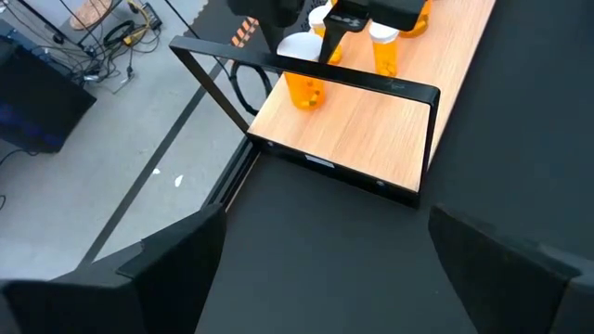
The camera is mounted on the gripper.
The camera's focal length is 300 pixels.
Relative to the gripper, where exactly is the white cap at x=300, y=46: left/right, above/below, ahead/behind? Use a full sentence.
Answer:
The end effector reaches the white cap at x=300, y=46 with its fingertips after moving 1.0 centimetres left, 6.8 centimetres up and 20.2 centimetres forward.
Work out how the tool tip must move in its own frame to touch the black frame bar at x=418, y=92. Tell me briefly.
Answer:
Shift 4.9 centimetres right, 4.1 centimetres up and 5.9 centimetres forward.
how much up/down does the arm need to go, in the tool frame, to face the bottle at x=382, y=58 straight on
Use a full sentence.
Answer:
In the wrist camera image, the vertical offset of the bottle at x=382, y=58 from the gripper's pointing line is 5.7 centimetres up.
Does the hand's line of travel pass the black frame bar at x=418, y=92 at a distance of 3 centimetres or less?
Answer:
No.
